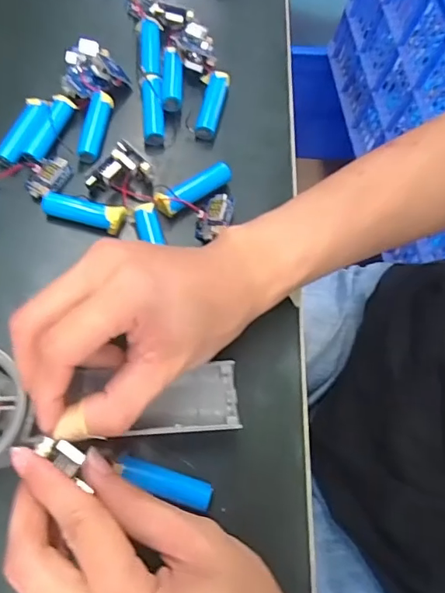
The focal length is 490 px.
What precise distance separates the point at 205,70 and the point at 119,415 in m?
0.254

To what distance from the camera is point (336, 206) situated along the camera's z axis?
284mm

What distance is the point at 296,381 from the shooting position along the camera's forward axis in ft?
0.974

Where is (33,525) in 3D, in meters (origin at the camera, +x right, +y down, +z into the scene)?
(-0.076, 0.092, 0.192)

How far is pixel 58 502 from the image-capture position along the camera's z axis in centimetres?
19.2

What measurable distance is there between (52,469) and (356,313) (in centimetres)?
34.2

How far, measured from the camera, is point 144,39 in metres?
0.357

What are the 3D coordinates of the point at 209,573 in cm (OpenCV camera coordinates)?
(-0.6, 10.6, 19.3)

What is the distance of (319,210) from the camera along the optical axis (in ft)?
0.933

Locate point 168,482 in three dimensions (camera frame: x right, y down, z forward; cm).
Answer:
(-2.9, 9.6, 25.5)

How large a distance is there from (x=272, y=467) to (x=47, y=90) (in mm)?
316

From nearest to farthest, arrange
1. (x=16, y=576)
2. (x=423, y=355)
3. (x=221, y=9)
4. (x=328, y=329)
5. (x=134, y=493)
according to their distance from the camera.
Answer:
1. (x=16, y=576)
2. (x=134, y=493)
3. (x=221, y=9)
4. (x=423, y=355)
5. (x=328, y=329)

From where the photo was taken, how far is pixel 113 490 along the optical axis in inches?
8.27

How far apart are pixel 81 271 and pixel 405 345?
31.4 cm

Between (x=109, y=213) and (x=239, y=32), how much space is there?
18.5 cm

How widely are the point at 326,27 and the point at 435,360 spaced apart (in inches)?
53.29

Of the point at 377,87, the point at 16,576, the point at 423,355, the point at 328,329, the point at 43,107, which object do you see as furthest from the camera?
the point at 377,87

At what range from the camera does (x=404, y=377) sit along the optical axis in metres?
0.416

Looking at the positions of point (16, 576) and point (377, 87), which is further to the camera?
point (377, 87)

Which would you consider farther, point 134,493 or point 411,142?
point 411,142

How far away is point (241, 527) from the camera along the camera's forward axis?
0.865 ft

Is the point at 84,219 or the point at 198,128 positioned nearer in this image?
the point at 84,219

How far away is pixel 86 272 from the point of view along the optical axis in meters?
0.207
